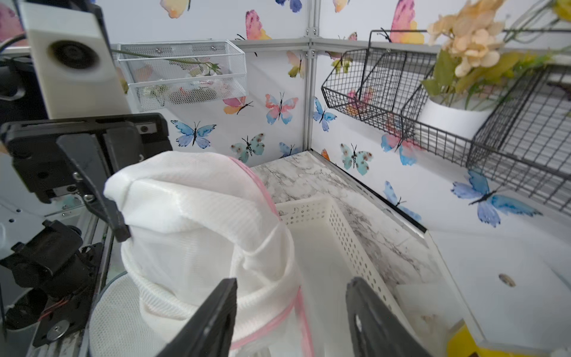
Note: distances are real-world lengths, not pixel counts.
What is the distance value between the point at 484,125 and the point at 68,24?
1.295 ft

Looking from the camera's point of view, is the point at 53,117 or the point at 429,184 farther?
the point at 429,184

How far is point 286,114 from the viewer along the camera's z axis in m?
0.83

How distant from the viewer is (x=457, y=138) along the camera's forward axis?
0.27 meters

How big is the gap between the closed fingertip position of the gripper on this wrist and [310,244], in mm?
424

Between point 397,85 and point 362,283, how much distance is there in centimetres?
51.6

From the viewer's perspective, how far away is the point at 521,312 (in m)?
0.24

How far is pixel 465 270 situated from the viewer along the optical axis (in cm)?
28.3

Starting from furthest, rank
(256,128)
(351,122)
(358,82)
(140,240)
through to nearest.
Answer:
(256,128)
(351,122)
(358,82)
(140,240)

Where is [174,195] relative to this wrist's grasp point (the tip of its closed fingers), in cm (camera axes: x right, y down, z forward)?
(-5.8, -4.2, 0.7)

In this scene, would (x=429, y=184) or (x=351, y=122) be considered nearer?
(x=429, y=184)

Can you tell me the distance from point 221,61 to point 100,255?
1.837ft

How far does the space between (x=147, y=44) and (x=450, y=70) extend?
0.63m

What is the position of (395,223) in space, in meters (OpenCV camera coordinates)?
(0.305, 0.122, 0.563)

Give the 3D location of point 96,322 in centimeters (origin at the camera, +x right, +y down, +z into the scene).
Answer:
(-31.6, 22.4, 33.0)

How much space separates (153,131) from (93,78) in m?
0.06

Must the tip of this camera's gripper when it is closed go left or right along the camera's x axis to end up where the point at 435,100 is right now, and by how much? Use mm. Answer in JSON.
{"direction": "right", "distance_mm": 237}

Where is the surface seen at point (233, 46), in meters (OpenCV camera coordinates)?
(-0.141, -0.323, 0.527)

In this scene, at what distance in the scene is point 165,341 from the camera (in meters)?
0.29

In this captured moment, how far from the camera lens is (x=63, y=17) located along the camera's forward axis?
0.318 feet

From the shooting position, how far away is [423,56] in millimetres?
413

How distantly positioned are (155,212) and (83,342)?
460 millimetres

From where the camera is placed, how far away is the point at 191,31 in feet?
1.87

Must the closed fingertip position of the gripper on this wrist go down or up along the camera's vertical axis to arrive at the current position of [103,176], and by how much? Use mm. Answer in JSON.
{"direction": "up", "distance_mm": 51}

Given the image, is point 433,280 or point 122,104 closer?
point 122,104

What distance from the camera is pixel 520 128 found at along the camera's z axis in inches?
12.95

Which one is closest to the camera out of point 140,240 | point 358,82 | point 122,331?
point 140,240
